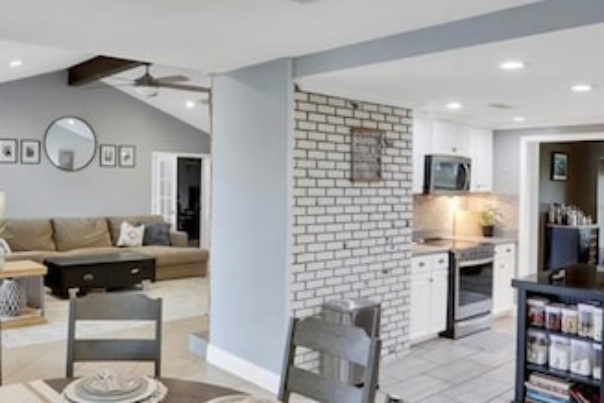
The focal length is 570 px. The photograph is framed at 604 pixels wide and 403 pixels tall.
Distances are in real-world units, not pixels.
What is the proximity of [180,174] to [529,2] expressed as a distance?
310 inches

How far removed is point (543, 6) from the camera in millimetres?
2716

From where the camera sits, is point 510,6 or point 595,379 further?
point 595,379

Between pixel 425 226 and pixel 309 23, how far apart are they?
3620mm

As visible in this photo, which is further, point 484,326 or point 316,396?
point 484,326

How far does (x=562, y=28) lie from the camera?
268cm

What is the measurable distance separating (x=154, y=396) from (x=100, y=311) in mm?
570

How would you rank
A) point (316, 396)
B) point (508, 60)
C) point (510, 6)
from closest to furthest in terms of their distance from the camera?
point (316, 396) < point (510, 6) < point (508, 60)

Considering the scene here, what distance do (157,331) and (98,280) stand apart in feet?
16.5

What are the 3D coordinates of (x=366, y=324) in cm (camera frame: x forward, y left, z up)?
(420, -44, -87)

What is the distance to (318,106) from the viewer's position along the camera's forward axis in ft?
13.8

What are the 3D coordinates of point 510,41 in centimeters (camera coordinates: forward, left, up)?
(287, -99, 78)

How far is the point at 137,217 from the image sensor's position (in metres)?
9.06

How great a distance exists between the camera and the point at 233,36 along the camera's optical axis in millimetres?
3266

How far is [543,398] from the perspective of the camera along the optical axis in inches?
149

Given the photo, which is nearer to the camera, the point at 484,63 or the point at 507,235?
the point at 484,63

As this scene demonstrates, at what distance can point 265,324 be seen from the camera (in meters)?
4.14

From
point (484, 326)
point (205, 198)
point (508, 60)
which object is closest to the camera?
point (508, 60)

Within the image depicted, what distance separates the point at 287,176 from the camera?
3969 millimetres

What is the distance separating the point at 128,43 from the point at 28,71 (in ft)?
15.6

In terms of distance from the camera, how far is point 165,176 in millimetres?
9713

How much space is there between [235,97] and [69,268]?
364 centimetres

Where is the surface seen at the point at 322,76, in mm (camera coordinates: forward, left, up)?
(3796, -119, 832)
